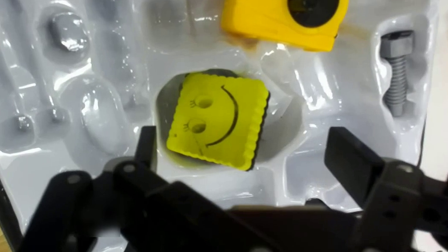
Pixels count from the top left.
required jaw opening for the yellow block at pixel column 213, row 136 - 5 cm
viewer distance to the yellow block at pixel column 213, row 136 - 18 cm
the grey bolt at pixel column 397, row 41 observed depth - 17 cm
